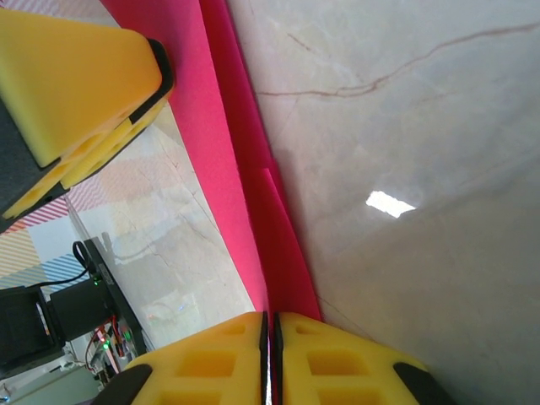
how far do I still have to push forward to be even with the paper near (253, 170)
0.7 centimetres forward.

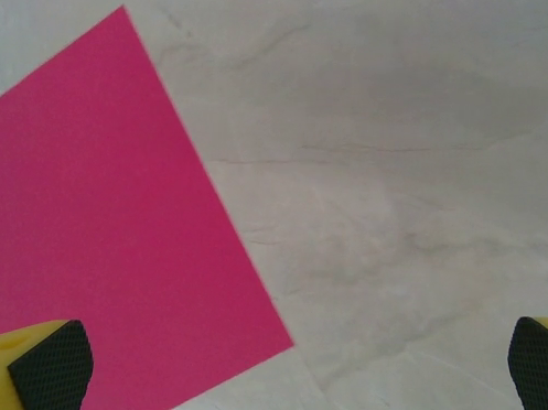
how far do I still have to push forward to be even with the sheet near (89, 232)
11.5 centimetres forward.

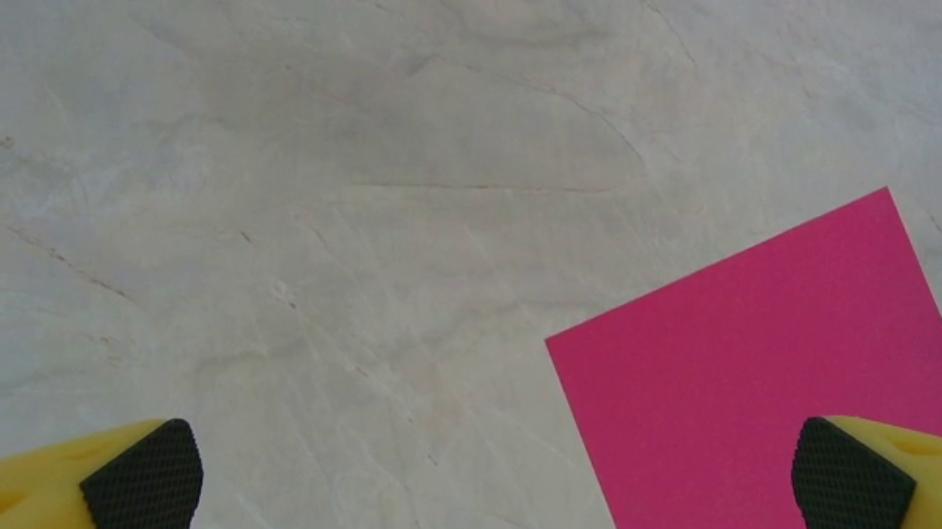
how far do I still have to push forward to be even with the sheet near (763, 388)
12.8 centimetres forward.

